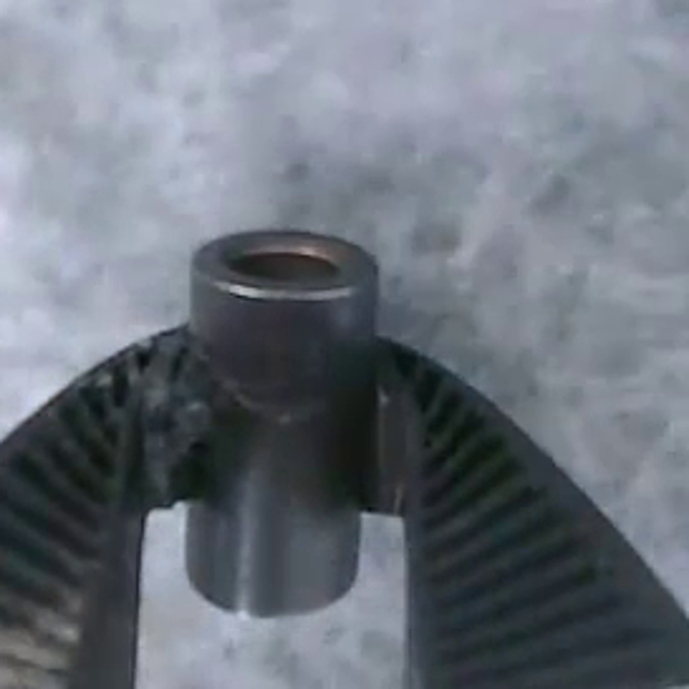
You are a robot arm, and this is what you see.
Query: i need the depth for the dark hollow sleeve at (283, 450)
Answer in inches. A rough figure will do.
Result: The z-distance from the camera to the dark hollow sleeve at (283, 450) is 4 in.
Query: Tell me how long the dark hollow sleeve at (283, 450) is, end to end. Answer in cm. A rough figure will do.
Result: The estimate for the length of the dark hollow sleeve at (283, 450) is 4 cm.
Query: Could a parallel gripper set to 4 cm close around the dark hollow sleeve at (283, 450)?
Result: Yes.
